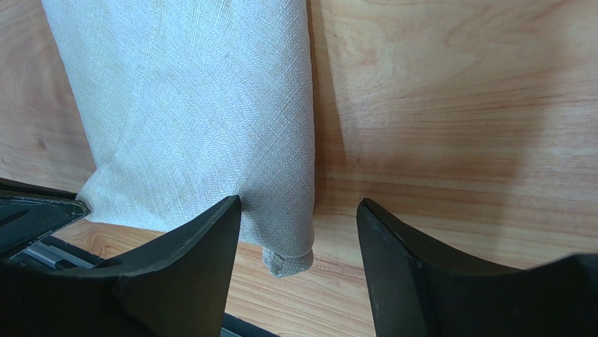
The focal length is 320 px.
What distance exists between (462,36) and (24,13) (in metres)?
0.355

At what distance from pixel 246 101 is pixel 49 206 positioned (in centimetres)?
18.6

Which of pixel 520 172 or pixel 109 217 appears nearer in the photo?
pixel 520 172

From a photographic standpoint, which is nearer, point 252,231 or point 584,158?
point 584,158

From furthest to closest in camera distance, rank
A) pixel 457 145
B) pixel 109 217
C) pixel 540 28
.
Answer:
pixel 109 217 → pixel 457 145 → pixel 540 28

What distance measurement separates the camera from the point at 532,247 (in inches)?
4.71

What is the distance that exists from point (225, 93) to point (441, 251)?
12.8 cm

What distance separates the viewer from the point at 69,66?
23.4 cm

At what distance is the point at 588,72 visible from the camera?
0.100 meters

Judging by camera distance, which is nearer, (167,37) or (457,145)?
(457,145)

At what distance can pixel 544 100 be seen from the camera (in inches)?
4.22

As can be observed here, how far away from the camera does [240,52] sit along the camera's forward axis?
154mm

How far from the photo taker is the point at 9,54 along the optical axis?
0.314 meters

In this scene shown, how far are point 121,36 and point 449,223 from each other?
222mm

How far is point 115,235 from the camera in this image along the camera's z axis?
0.294 meters

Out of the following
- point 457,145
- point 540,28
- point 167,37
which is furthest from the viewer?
point 167,37

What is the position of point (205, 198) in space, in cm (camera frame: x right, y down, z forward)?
(-5.4, 1.7, 18.1)

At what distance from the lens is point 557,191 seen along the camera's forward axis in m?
0.112

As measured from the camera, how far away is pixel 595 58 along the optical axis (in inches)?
3.86

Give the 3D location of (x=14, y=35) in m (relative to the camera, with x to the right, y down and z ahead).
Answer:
(-0.271, -0.126, 0.298)

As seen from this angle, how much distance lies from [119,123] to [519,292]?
9.64 inches

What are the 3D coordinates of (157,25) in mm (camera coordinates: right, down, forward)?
(-83, -84, 183)

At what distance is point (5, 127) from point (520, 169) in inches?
19.68
